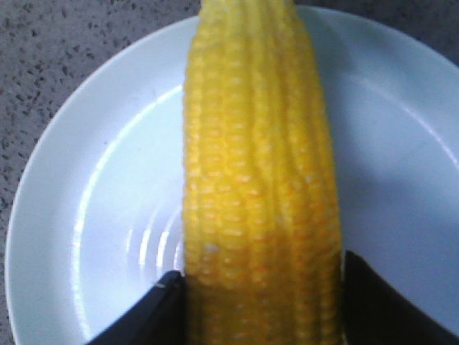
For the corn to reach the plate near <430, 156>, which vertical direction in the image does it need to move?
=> up
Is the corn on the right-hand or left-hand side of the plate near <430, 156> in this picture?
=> left
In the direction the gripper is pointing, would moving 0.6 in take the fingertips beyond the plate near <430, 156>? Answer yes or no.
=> no
